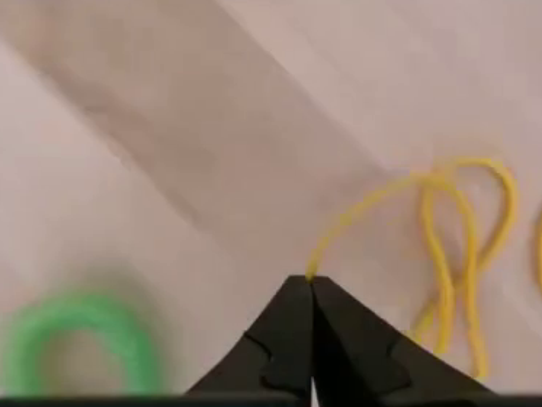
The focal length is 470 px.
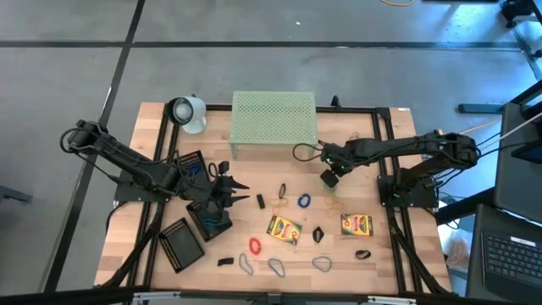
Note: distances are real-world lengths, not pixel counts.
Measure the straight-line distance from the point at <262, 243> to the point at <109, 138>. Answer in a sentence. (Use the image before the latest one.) It's about 0.051 metres.
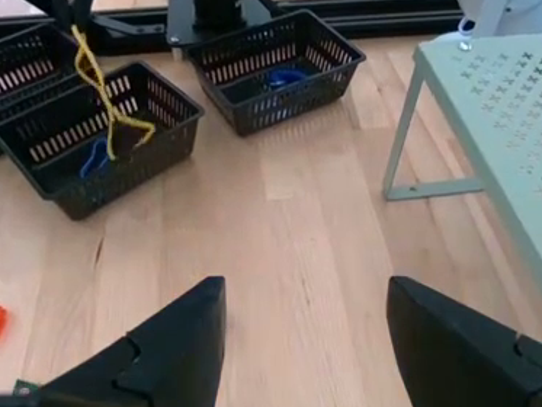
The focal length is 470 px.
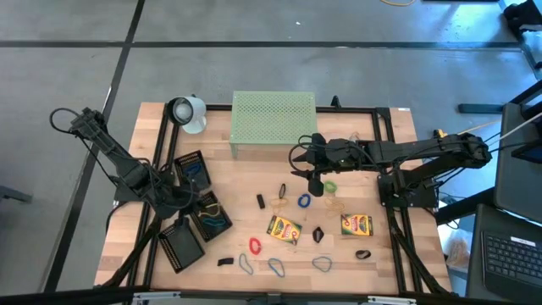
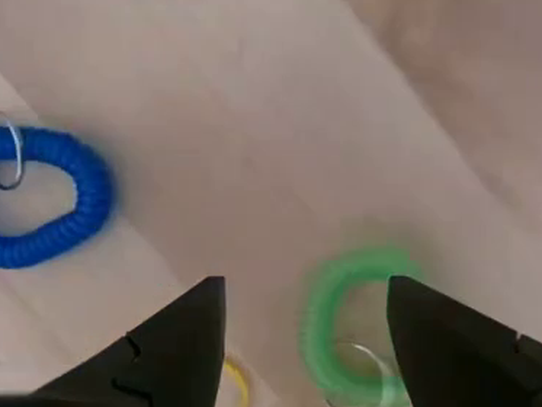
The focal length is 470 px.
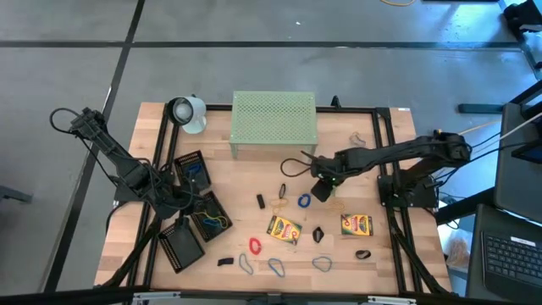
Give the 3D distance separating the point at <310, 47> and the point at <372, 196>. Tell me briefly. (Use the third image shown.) Close to 0.211 metres.
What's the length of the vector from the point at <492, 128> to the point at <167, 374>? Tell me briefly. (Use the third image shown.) Roughly 0.249 metres in a straight line.
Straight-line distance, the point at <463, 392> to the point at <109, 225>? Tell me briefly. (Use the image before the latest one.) Around 0.115 metres, point to point.
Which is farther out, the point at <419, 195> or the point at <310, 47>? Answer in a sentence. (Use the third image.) It's the point at <310, 47>.
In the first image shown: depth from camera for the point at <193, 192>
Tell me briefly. Maybe 0.133 metres.
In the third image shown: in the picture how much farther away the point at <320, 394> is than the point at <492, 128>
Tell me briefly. Roughly 0.056 metres.
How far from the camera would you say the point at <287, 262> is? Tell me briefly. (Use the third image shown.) Looks like 0.384 metres.
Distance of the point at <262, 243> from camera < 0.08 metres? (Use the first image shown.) No
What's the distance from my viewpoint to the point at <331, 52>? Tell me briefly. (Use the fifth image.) 0.138 metres.
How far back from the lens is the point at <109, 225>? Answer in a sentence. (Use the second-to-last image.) I'd say 0.151 metres.
